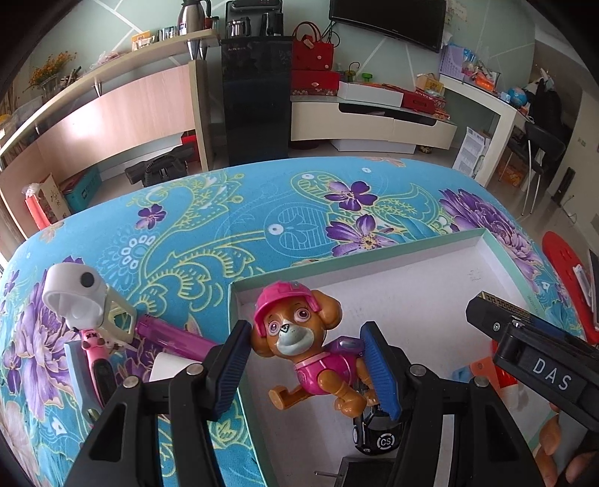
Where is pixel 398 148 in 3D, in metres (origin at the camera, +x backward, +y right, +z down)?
(-1.385, 0.674, -0.824)

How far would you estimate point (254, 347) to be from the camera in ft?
0.343

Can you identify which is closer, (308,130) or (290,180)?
(290,180)

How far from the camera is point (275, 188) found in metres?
0.268

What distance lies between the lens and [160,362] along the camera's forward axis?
0.124 meters

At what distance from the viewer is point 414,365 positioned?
7.3 cm

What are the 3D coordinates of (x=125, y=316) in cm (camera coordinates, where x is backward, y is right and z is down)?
(-16.0, -16.3, 4.8)

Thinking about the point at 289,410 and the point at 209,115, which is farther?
the point at 209,115

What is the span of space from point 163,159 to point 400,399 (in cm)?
103.3

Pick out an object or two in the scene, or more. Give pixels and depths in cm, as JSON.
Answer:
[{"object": "toy pup", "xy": [299, 337], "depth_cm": 9.8}, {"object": "white box", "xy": [430, 284], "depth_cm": 19.7}]

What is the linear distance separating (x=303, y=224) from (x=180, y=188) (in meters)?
0.175

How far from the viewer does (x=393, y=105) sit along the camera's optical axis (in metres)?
1.126

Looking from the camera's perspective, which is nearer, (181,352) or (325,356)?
(325,356)

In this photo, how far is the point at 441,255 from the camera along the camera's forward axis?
0.721ft

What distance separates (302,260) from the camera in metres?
0.210

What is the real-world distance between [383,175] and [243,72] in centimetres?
93.2

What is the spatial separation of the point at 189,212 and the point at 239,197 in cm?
6.1

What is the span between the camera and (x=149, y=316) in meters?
0.158
